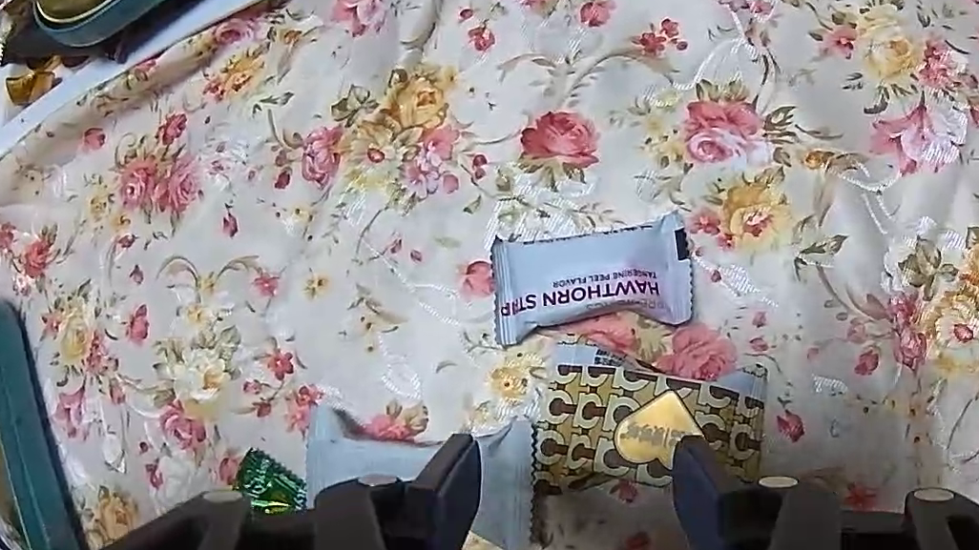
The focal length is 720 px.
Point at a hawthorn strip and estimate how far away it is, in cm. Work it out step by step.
Location: (591, 280)
Edge pixels: (494, 291), (694, 267)
Apparent size = sqrt((694 - 494)^2 + (291 - 267)^2) = 201 px
Physical size: about 6.2 cm
Depth = focal length * physical size / apparent size = 720 * 6.2 / 201 = 22.2 cm
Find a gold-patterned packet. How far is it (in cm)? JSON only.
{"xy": [648, 430], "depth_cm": 19.7}
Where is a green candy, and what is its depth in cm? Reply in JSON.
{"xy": [273, 481], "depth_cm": 22.6}
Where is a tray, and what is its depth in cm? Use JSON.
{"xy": [23, 415], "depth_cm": 24.3}
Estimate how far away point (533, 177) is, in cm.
23.6
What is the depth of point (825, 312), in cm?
20.8
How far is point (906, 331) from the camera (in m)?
0.204
